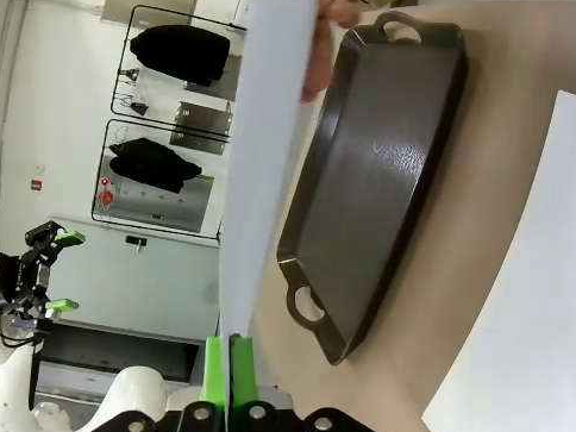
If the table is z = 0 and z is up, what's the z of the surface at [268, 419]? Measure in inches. 9.3 inches
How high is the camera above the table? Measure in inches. 10.9 inches
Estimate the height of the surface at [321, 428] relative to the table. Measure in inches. 8.9 inches
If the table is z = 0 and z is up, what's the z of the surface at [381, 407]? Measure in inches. 0.0 inches
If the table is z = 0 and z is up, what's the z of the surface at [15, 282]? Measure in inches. 16.6 inches
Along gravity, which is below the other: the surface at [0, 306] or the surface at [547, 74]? The surface at [547, 74]
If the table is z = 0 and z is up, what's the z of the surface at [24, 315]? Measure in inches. 15.7 inches
